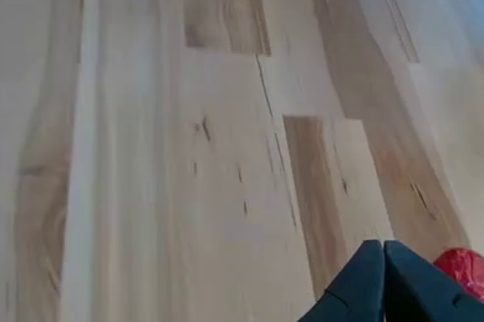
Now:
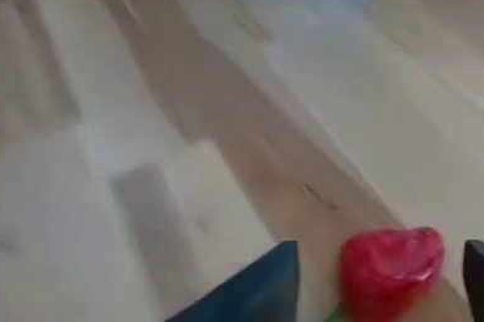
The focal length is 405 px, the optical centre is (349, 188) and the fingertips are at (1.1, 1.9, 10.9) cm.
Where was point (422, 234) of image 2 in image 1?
out of view
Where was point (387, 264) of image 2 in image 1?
[474, 276]
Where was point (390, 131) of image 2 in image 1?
[481, 178]
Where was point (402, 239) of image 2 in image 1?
[483, 264]
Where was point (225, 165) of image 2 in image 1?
[367, 146]
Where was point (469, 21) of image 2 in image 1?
out of view
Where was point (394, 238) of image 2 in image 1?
[481, 261]
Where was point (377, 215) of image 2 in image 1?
[459, 234]
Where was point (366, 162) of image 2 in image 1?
[460, 193]
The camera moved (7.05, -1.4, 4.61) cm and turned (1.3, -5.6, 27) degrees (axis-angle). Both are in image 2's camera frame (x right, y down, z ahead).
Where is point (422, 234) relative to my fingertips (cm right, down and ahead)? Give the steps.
Match in image 1: out of view, so can't triangulate
Depth by eye ≈ 13.1 cm
Right of the camera = (x - centre x) * depth / focal length = (422 - 349) * 13.1 / 405 = 2.4 cm
Down from the camera = (y - centre y) * depth / focal length = (234 - 188) * 13.1 / 405 = 1.5 cm
Offset = (right, down, depth) - fingertips = (2.4, 1.5, 13.1) - (1.1, 1.9, 10.9) = (1.3, -0.4, 2.2) cm
Between the fingers? no
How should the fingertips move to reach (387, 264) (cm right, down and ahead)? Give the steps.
Match in image 1: (474, 276)
Lens distortion: small
Corrected for the turn = (474, 276) rotated by (-1.3, 5.6, -27) degrees = (548, 210)
Parallax in x = 548 - 387 = 161 px
Pixels from centre = 548 - 349 = 199 px
Depth = (focal length * move right - pixels from centre * move ahead) / parallax = (405 * 7.05 - 199 * 4.61) / 161 = (2855.25 - 917.39) / 161 = 1937.86 / 161 = 12.0 cm
Right of the camera = (x - centre x) * depth / focal length = (387 - 349) * 12.0 / 405 = 1.1 cm
Down from the camera = (y - centre y) * depth / focal length = (264 - 188) * 12.0 / 405 = 2.3 cm
Offset = (right, down, depth) - fingertips = (1.1, 2.3, 12.0) - (1.1, 1.9, 10.9) = (0.0, 0.4, 1.1) cm
Between the fingers? maybe
